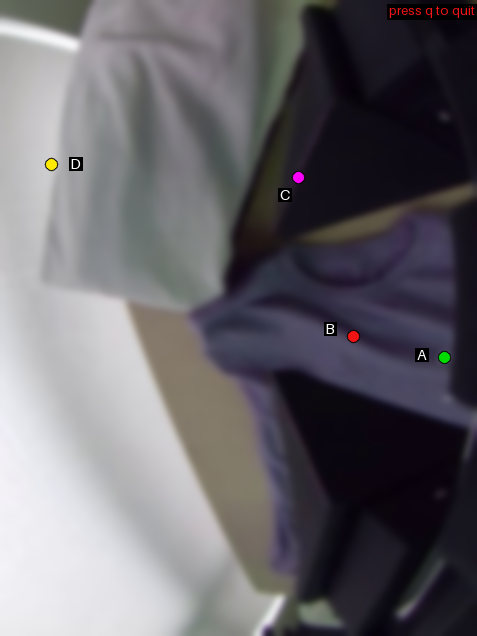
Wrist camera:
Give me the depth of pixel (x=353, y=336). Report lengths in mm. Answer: ~294 millimeters
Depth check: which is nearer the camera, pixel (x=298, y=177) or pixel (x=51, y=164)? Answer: pixel (x=298, y=177)
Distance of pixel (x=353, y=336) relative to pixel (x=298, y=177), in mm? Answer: ~256 millimeters
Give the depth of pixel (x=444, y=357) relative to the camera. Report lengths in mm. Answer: ~261 millimeters
